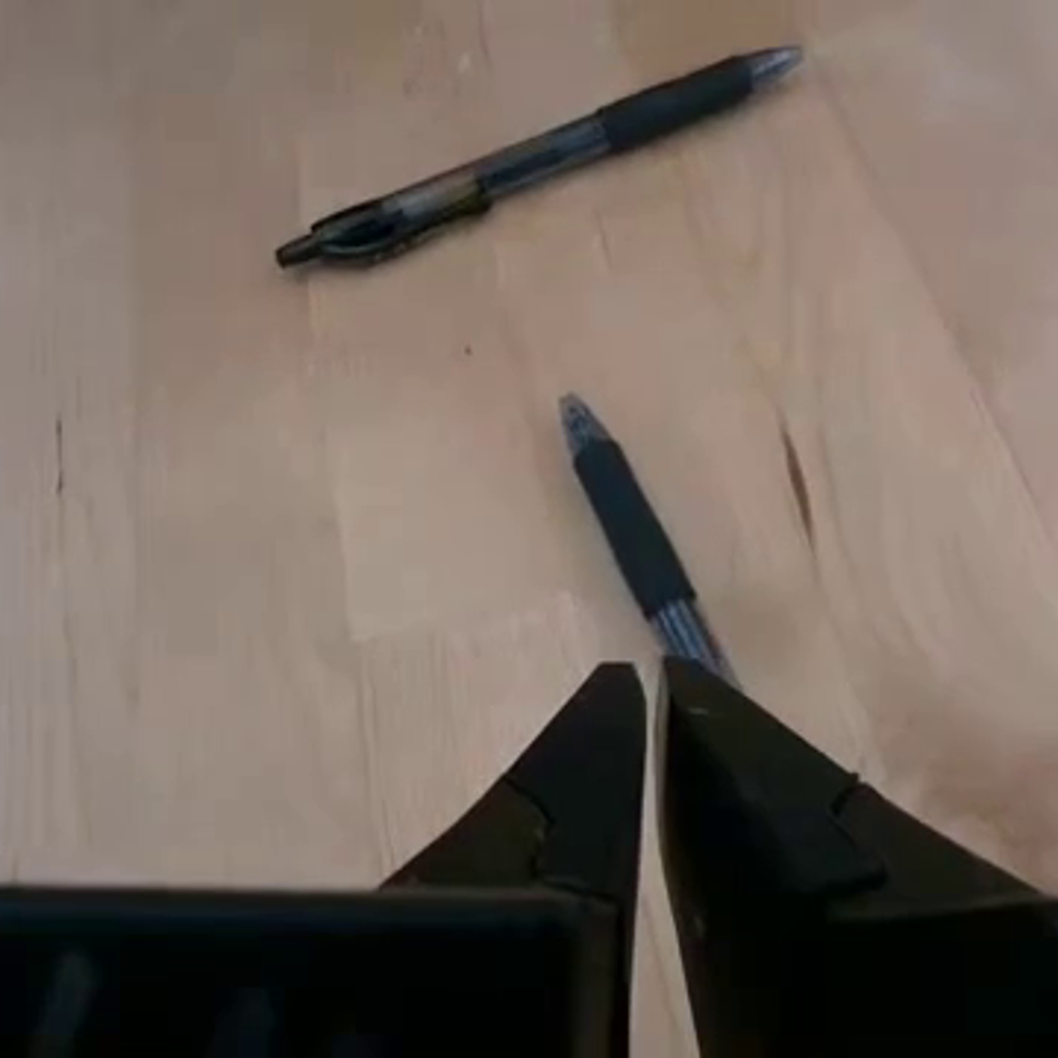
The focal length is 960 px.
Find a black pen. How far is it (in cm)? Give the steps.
Pixel: (362, 233)
Edges: (280, 267), (801, 58)
Apparent size = √((801 − 280)² + (267 − 58)²) = 561 px
Actual size ≈ 14.4 cm
Distance = focal length × actual size / apparent size = 960 × 14.4 / 561 = 24.6 cm
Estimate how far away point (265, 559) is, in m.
0.208
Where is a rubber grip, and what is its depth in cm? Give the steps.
Pixel: (665, 107)
Edges: (607, 132), (748, 73)
Apparent size = √((748 − 607)² + (132 − 73)²) = 153 px
Actual size ≈ 3.9 cm
Distance = focal length × actual size / apparent size = 960 × 3.9 / 153 = 24.5 cm
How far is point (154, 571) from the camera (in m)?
0.211
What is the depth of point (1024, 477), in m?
0.190
